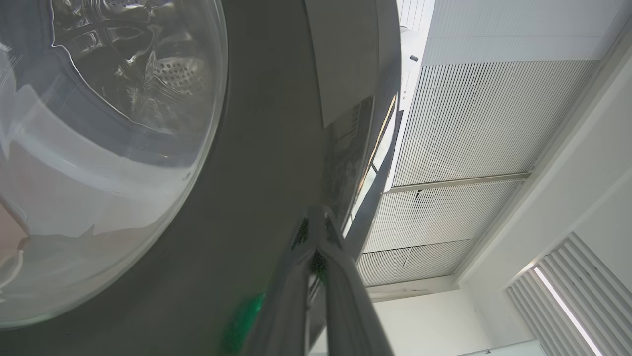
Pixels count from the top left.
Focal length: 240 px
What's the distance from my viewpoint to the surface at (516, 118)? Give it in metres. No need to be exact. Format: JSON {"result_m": 1.54}
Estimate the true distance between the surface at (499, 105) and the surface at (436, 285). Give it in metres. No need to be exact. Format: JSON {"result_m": 2.04}
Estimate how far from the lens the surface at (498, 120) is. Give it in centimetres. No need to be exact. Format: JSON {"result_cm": 154}
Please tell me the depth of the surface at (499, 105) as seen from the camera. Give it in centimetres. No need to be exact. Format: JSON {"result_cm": 147}
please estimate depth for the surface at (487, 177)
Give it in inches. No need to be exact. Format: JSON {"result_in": 72}
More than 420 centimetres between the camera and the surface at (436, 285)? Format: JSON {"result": false}
